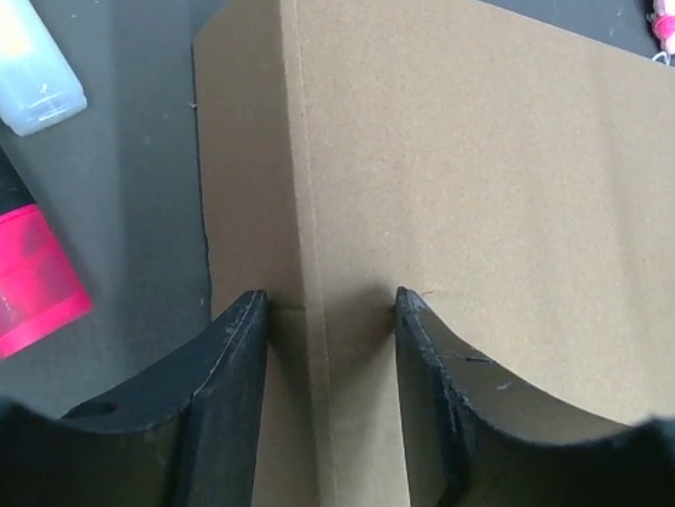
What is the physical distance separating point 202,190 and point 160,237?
0.069 ft

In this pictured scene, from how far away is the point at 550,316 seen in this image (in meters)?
0.19

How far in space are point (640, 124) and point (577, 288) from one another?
3.69 inches

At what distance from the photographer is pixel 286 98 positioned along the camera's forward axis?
0.14 m

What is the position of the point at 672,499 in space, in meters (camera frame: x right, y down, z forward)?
(0.019, 0.014, 0.033)

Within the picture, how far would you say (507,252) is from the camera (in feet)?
0.58

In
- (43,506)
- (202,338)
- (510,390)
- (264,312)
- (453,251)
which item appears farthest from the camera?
(453,251)

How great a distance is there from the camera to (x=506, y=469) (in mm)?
53

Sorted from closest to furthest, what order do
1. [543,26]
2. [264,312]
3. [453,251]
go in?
[264,312], [453,251], [543,26]

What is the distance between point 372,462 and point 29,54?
0.14 metres

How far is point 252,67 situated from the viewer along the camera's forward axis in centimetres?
15.1

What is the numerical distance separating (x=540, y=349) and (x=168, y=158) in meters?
0.14

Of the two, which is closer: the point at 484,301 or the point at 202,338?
the point at 202,338

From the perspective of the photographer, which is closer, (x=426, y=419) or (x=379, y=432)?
(x=426, y=419)

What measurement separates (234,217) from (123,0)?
8.2 cm

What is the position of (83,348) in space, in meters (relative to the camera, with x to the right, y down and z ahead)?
(-0.074, 0.027, 0.160)

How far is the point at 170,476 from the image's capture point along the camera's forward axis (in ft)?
0.20

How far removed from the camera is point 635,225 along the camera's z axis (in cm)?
22.8

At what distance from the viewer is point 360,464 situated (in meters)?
0.14

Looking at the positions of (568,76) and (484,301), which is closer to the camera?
(484,301)

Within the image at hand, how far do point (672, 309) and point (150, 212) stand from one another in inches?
8.40

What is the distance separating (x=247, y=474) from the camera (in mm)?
111

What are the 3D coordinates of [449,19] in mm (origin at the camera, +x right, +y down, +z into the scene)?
(36, -75, 176)
